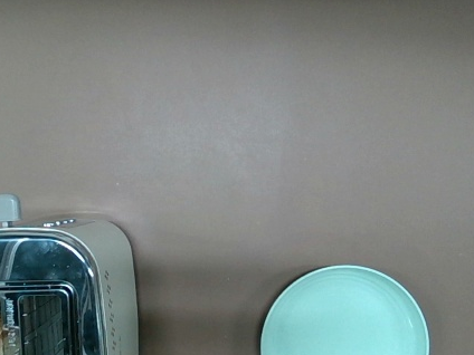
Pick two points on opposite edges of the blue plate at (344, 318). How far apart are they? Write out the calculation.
True size ≈ 19.8 cm
Opposite edges: (265, 323), (428, 353)
Apparent size = √((428 - 265)² + (353 - 323)²) = 166 px
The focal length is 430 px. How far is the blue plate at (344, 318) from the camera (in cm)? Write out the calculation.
Distance = focal length × true size / apparent size = 430 × 19.8 / 166 = 51.3 cm
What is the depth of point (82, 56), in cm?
54.0
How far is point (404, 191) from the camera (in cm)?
52.7
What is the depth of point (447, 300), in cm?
52.9
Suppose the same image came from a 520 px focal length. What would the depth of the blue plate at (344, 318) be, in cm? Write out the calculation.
Distance = focal length × true size / apparent size = 520 × 19.8 / 166 = 62.0 cm
